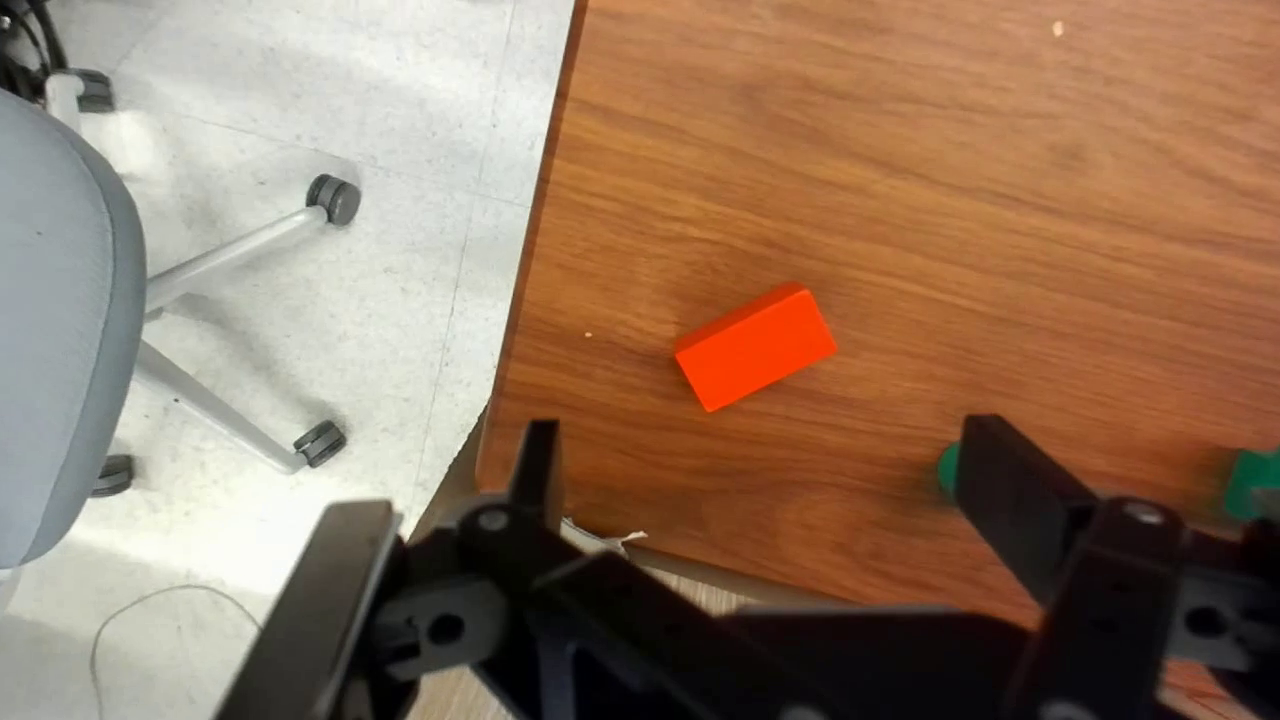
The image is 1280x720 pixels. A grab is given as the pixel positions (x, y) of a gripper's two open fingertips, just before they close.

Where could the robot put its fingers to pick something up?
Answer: [[724, 288], [776, 391]]

